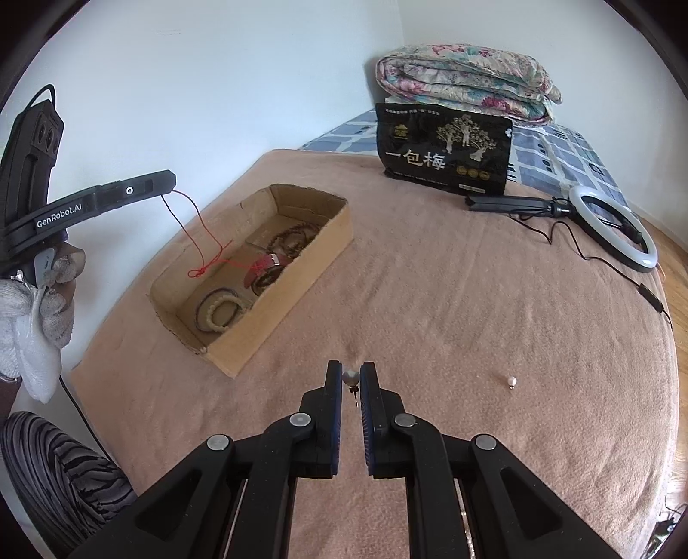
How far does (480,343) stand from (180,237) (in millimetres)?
550

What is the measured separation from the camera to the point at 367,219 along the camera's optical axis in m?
0.392

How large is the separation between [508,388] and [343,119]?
3.219 ft

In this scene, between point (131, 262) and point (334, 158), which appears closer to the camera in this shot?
point (131, 262)

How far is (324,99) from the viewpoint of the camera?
0.701 m

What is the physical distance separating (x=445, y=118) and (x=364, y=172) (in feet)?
0.678

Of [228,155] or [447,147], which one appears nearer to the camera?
[447,147]

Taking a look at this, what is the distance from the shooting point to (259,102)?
0.521 meters

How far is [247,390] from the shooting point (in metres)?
0.253

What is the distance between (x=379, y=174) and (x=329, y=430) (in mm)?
500

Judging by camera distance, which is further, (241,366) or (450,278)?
(450,278)

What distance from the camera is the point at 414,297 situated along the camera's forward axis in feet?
0.956

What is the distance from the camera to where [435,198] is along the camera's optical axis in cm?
40.6

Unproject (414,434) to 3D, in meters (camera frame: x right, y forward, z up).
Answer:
(0.019, 0.067, -0.039)

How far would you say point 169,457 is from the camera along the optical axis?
210 mm

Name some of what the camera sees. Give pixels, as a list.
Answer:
- tiny pearl earring (351,379)

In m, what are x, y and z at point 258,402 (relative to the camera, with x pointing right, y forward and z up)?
(-0.089, 0.244, -0.105)

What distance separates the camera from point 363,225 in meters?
0.384
